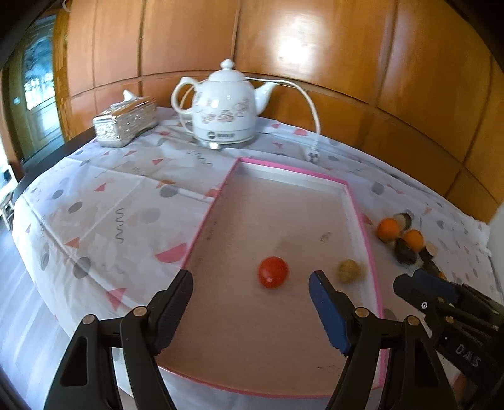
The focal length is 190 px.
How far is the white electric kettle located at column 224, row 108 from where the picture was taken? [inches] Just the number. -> 13.1
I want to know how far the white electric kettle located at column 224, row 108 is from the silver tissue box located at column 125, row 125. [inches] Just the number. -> 10.6
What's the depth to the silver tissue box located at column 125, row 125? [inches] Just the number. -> 14.6
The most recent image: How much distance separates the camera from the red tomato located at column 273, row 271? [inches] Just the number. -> 6.7
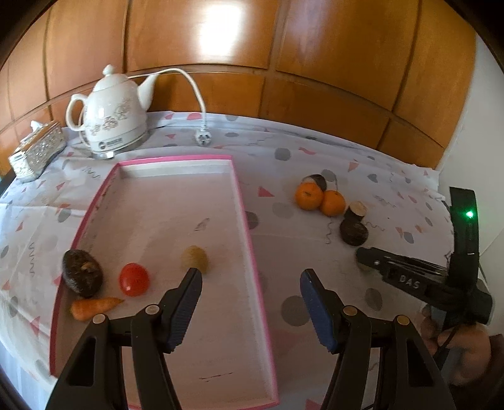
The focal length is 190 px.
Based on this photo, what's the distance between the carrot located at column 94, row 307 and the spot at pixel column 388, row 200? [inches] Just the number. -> 20.0
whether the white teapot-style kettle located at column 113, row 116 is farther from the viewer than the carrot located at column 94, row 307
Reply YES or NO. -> YES.
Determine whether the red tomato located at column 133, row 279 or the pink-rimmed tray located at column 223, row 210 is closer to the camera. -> red tomato
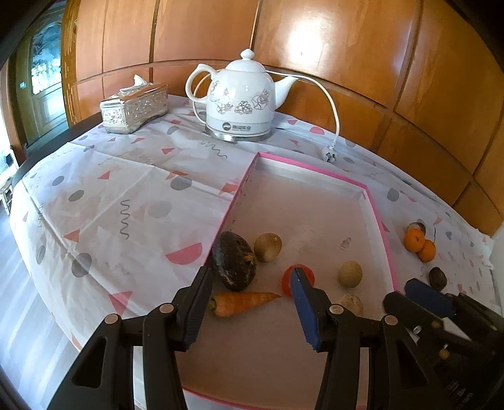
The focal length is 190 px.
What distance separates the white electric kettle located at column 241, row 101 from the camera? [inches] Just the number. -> 12.2
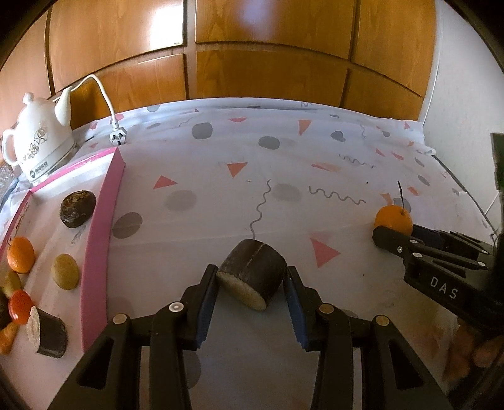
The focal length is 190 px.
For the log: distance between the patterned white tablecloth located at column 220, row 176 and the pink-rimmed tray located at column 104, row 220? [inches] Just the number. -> 4.9
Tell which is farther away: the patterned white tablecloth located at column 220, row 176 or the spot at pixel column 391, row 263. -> patterned white tablecloth located at column 220, row 176
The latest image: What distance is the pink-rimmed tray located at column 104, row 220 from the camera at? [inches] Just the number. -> 4.9
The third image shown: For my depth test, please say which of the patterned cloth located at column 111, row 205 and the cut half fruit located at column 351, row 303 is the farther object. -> patterned cloth
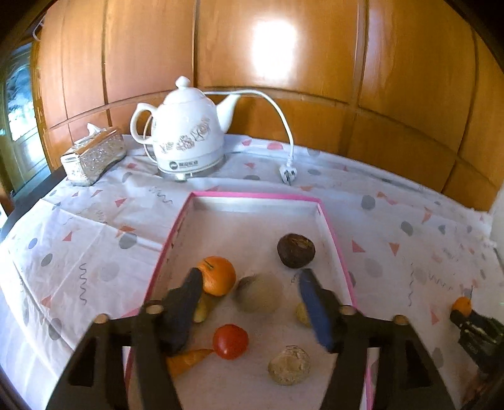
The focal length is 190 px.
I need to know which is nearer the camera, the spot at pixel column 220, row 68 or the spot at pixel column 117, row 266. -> spot at pixel column 117, row 266
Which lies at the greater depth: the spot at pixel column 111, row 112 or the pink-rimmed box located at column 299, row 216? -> spot at pixel column 111, row 112
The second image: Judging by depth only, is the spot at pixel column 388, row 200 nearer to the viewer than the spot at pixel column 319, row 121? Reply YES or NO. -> YES.
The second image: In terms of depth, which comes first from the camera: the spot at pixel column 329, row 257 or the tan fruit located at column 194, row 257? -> tan fruit located at column 194, row 257
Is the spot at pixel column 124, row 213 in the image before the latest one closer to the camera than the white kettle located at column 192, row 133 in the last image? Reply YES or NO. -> YES.
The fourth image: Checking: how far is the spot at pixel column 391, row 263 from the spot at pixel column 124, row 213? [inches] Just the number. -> 9.6
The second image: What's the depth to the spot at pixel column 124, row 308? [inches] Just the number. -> 5.3
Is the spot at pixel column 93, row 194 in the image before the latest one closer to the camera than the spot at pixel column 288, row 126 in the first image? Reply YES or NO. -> YES.
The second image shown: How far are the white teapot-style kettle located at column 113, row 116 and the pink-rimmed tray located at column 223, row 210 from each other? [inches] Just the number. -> 11.4
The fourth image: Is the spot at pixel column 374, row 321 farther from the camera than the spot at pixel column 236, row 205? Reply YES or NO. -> NO.
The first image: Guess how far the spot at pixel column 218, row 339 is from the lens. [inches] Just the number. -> 5.5
